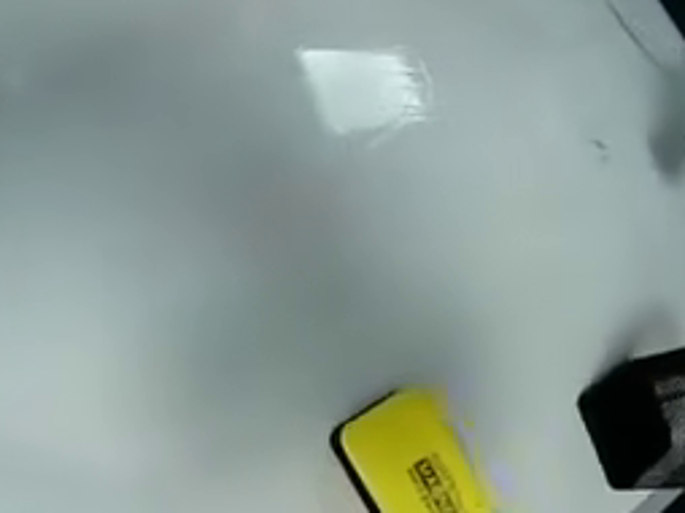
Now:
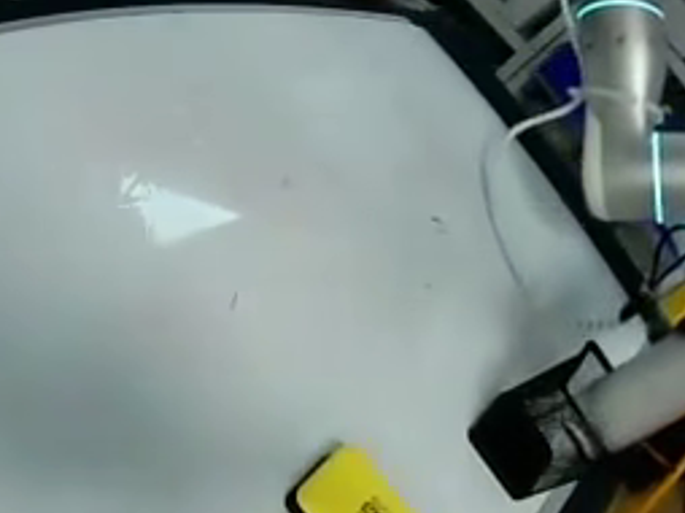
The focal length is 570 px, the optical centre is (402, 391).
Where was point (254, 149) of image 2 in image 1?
[391, 31]
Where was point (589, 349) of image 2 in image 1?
out of view
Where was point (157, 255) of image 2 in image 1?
[245, 130]
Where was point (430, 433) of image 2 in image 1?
[533, 389]
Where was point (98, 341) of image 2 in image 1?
[153, 218]
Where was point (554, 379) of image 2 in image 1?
out of view
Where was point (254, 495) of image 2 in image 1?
[296, 421]
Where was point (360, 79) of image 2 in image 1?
out of view
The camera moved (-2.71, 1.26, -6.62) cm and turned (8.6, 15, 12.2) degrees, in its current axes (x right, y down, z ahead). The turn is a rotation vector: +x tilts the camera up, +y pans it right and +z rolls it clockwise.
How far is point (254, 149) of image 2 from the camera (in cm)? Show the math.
Same point in image 1: (391, 31)
Lens distortion: too large to triangulate
Estimated depth ≈ 41.4 cm
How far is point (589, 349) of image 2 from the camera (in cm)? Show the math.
Same point in image 1: out of view, so can't triangulate
Estimated depth ≈ 39.4 cm
